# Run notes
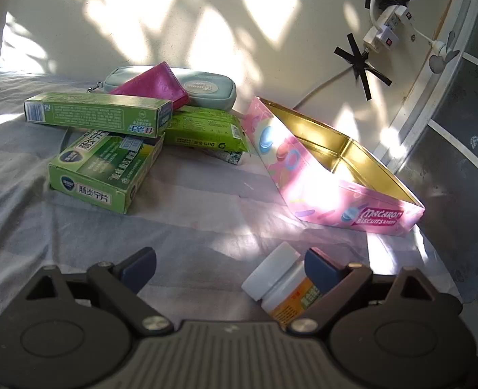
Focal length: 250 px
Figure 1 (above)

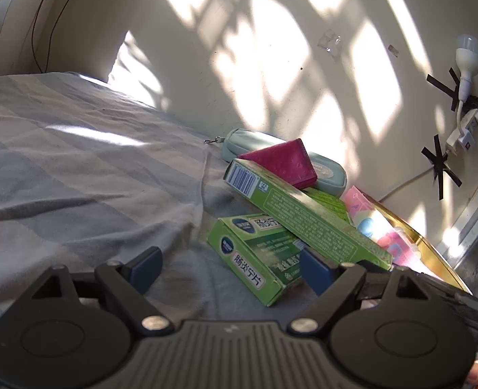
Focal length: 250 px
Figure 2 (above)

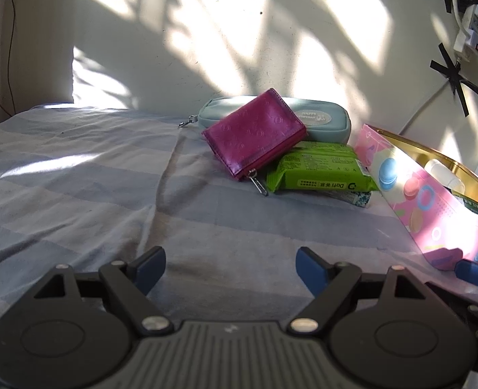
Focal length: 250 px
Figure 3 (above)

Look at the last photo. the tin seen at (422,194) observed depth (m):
0.236
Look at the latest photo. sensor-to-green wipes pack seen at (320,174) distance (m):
0.253
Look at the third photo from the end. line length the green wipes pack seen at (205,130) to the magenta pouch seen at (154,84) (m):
0.093
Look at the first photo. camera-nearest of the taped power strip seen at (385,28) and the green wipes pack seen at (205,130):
green wipes pack
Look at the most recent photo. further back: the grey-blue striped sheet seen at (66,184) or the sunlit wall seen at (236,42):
sunlit wall
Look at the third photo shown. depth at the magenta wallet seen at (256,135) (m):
0.268
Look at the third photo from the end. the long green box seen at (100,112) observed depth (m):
0.223
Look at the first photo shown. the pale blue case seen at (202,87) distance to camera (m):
0.374
